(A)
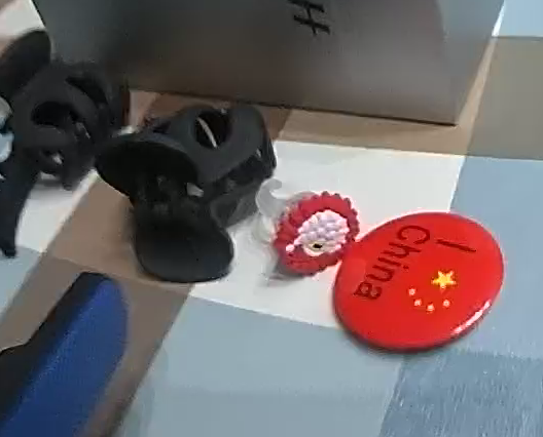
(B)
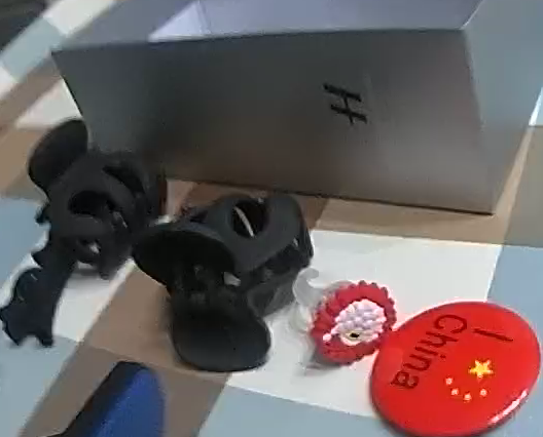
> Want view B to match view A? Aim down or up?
down
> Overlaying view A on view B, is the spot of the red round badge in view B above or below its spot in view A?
below
